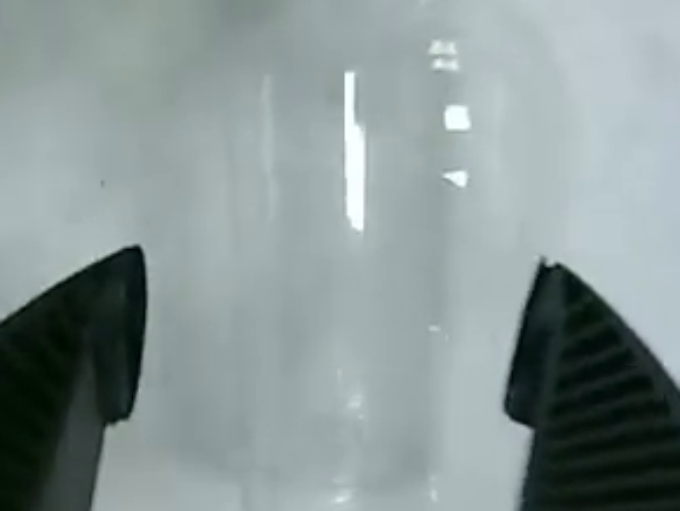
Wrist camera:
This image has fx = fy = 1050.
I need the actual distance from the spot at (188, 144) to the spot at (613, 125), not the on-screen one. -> around 63 millimetres
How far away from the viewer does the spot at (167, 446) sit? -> around 175 millimetres
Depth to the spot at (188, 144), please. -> around 154 millimetres
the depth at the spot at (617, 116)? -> around 161 millimetres
